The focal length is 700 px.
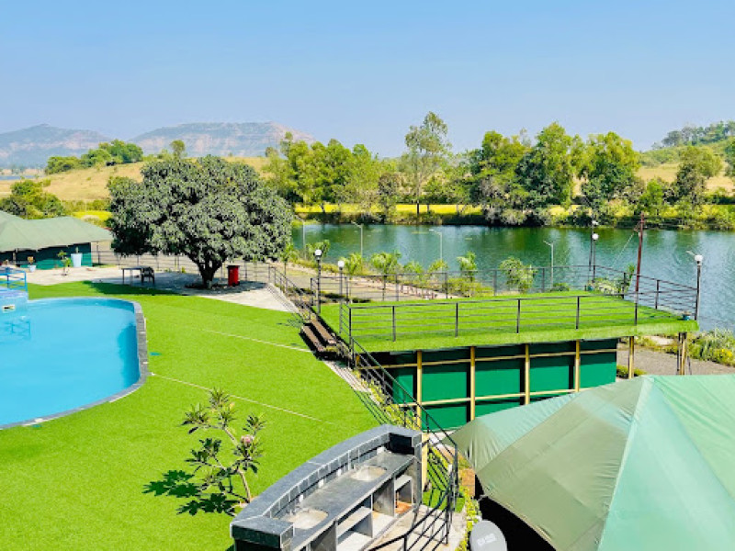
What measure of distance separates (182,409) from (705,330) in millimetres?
25132

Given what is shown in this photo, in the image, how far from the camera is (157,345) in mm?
18062

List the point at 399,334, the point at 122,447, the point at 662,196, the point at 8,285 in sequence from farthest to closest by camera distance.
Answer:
the point at 662,196 > the point at 8,285 > the point at 399,334 > the point at 122,447

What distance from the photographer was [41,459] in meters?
11.1

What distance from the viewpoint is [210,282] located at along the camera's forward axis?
2777 centimetres

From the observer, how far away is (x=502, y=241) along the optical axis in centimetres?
6719

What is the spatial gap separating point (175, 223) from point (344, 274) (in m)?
11.8

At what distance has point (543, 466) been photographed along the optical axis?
9836 mm

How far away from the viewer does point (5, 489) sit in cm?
1011

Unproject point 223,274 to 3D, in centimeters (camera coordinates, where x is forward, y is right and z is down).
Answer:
(3278, -675, -6)

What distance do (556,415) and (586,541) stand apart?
2.30 m

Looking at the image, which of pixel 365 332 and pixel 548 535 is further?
pixel 365 332

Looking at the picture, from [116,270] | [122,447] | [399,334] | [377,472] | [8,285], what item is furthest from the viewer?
[116,270]

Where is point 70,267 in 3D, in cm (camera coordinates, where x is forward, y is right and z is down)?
(3381, -1440, -38)

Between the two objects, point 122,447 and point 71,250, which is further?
point 71,250

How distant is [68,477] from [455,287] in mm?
22475

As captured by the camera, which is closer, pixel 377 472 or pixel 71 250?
pixel 377 472

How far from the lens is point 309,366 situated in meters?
16.8

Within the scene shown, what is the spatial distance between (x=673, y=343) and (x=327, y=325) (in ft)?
45.3

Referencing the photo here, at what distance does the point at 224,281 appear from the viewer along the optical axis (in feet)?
96.5

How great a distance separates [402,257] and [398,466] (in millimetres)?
46791

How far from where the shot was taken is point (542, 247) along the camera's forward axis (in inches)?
2406

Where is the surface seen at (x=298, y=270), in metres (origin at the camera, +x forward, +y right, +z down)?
(37.69, -3.75, -0.27)
